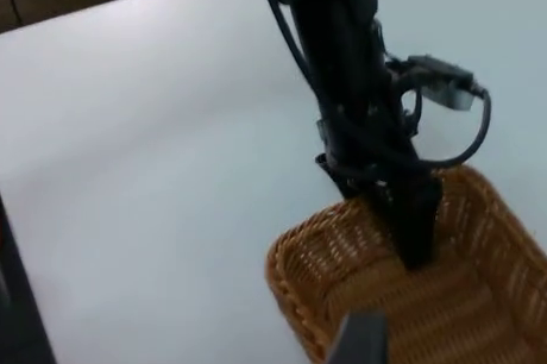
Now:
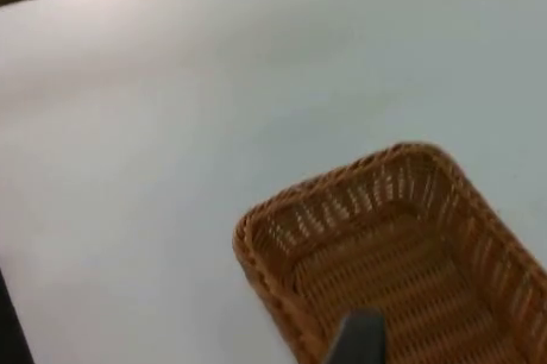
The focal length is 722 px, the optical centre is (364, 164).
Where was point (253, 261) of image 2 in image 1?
[285, 289]
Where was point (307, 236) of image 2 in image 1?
[339, 261]
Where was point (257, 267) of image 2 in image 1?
[289, 295]
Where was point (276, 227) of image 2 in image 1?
[308, 253]
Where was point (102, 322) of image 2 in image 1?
[135, 351]
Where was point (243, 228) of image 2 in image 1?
[274, 255]
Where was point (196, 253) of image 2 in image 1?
[227, 279]
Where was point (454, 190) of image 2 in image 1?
[489, 213]
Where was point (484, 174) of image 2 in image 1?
[520, 192]
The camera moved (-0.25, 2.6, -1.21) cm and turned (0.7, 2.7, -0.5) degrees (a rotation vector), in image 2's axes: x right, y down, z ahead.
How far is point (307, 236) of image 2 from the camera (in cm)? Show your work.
Match in image 1: (339, 261)
Lens distortion: small
Corrected for the turn = (339, 261) rotated by (-0.7, -2.7, 0.5) degrees = (304, 270)
Disparity in y = 270 − 236 = 34 px
Pixels from centre = 270 − 164 = 106 px
Depth = (focal length × move down − pixels from centre × move ahead) ÷ disparity = (722 × 2.6 − 106 × (-1.21)) ÷ 34 = (1877.2 − (-128.26)) ÷ 34 = 2005.46 ÷ 34 = 59.0 cm
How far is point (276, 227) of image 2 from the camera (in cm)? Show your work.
Match in image 1: (308, 253)
Lens distortion: small
Corrected for the turn = (308, 253) rotated by (-0.7, -2.7, 0.5) degrees = (273, 262)
Disparity in y = 262 − 227 = 35 px
Pixels from centre = 262 − 164 = 98 px
Depth = (focal length × move down − pixels from centre × move ahead) ÷ disparity = (722 × 2.6 − 98 × (-1.21)) ÷ 35 = (1877.2 − (-118.58)) ÷ 35 = 1995.78 ÷ 35 = 57.0 cm
